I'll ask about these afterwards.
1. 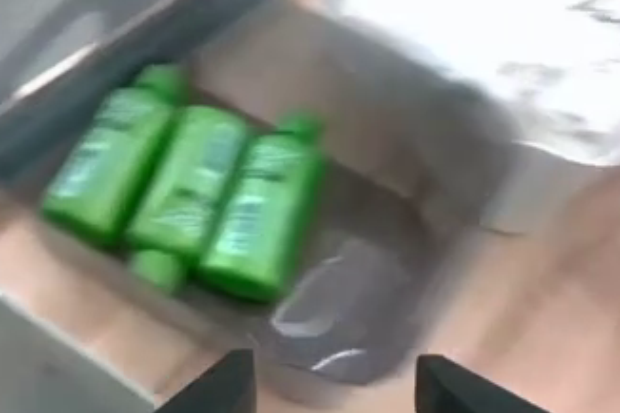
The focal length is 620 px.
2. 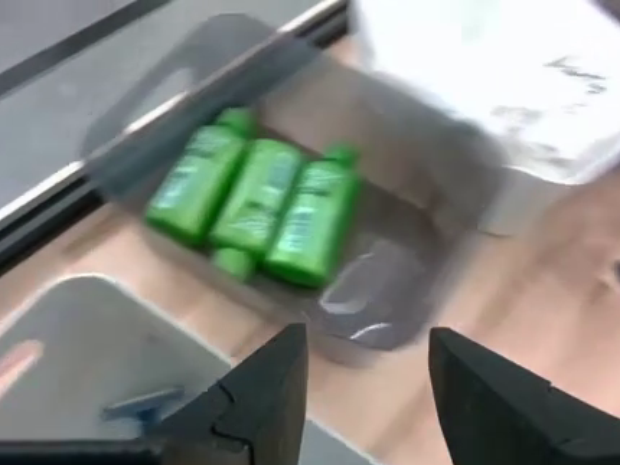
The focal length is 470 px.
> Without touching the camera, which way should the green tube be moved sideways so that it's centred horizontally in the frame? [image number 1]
Right.
